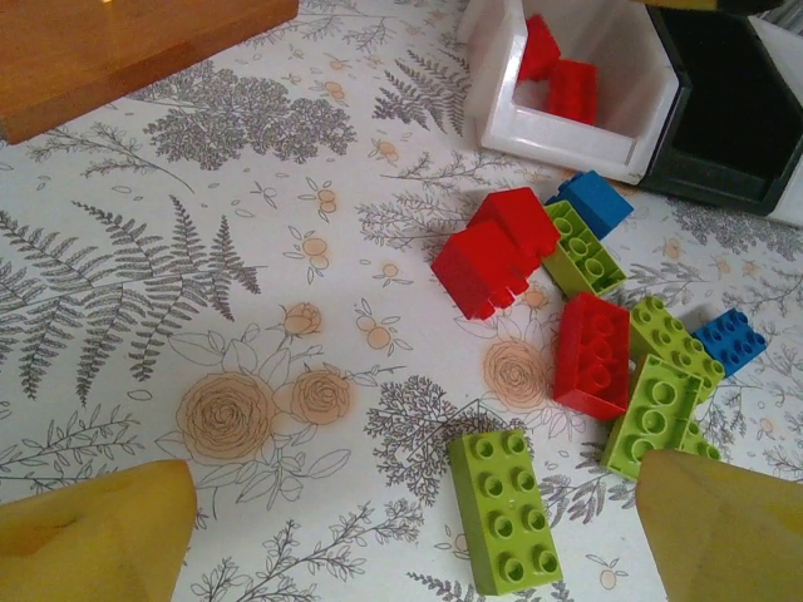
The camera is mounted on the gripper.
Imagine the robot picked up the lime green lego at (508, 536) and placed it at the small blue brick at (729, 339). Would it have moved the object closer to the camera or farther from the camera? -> Farther.
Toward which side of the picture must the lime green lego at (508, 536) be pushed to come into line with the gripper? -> Left.
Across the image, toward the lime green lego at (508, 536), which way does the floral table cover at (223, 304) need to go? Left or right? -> Right.
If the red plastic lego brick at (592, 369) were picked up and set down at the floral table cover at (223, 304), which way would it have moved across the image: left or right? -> Left.
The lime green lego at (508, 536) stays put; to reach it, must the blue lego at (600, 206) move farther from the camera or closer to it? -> Closer.
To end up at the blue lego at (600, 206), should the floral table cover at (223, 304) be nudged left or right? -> Right.
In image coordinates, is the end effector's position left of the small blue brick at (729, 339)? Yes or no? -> Yes.
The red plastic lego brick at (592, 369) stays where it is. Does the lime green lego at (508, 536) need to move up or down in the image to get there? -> Up.
